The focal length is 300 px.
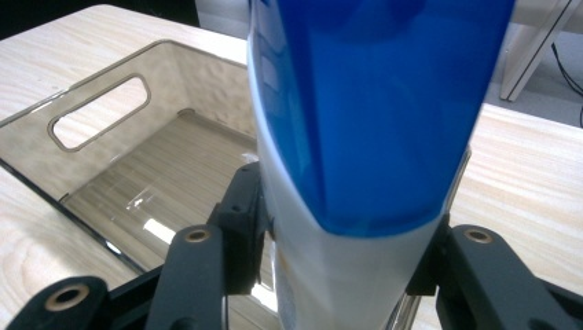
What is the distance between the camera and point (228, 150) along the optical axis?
280 mm

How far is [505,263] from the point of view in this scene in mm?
61

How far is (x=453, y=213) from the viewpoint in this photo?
0.231 metres

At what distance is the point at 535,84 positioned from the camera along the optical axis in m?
1.454

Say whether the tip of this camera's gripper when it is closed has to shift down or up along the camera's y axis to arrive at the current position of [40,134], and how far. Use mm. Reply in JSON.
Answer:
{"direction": "up", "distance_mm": 29}

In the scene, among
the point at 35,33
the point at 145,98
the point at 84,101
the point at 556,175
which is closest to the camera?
the point at 84,101

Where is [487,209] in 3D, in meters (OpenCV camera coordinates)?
(0.154, 0.035, 0.233)

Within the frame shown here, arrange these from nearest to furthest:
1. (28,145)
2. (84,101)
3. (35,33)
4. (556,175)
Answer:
1. (28,145)
2. (84,101)
3. (556,175)
4. (35,33)

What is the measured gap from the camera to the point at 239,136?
292 millimetres

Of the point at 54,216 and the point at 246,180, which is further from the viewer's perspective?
the point at 54,216

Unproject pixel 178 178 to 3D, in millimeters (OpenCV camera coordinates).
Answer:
(-98, 12, 259)

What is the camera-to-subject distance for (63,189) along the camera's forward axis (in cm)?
24.3

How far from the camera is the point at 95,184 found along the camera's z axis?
255mm

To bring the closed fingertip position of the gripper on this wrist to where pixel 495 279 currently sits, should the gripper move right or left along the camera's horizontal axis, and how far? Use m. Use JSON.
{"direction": "right", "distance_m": 0.030}

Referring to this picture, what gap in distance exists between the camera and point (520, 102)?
136.5 centimetres

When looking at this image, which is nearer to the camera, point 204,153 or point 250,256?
point 250,256

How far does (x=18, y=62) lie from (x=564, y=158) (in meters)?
0.643

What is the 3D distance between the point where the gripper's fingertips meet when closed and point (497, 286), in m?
0.067

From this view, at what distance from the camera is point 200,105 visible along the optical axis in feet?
1.003

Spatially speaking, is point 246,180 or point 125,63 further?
point 125,63

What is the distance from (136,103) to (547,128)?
1.415 ft

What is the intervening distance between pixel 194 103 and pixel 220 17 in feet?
7.180

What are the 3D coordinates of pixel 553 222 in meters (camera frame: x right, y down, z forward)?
(0.199, 0.043, 0.225)

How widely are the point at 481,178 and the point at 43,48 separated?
0.576 m

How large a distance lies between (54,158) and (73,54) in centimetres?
27.0

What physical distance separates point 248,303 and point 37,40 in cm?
51.3

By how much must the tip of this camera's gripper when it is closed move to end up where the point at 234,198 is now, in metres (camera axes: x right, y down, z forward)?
(-0.024, 0.003, -0.031)
